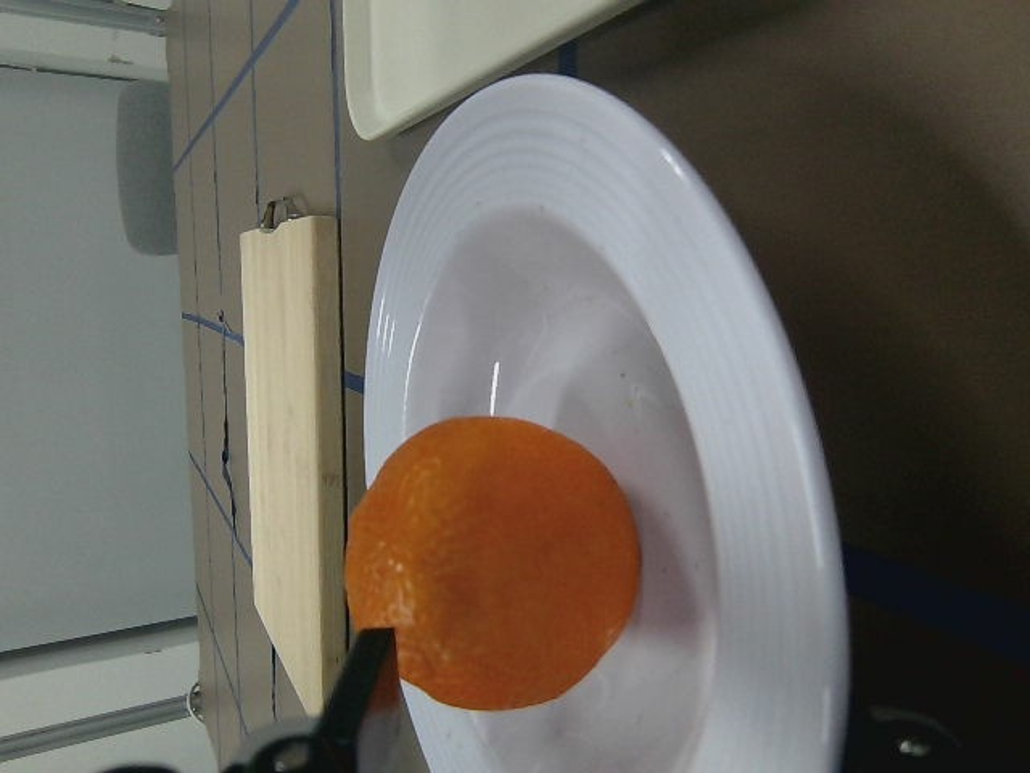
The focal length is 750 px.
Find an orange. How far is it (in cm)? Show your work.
Location: (501, 564)
Opposite edges: (414, 685), (572, 442)
Size in the image = √((572 − 414)² + (685 − 442)²) = 290 px
Actual size ≈ 6.6 cm
Distance = focal length × actual size ÷ size in the image = 750 × 6.6 ÷ 290 = 17.1 cm
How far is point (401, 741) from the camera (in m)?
0.376
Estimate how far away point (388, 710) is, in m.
0.149
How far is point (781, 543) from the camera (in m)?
0.116
